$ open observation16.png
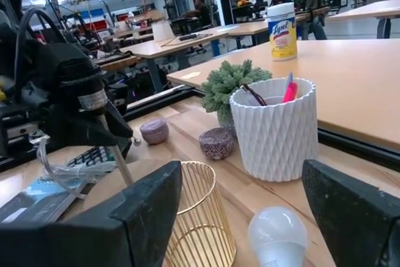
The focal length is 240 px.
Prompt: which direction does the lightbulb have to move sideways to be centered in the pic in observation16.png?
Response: Left

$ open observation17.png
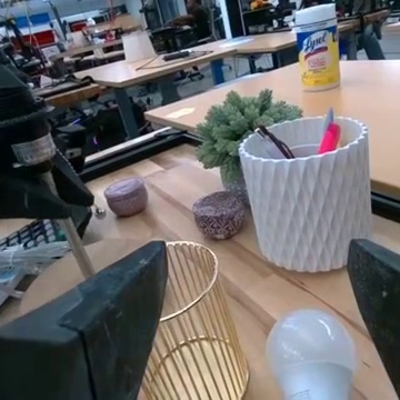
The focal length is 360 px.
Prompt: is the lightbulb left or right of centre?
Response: Right

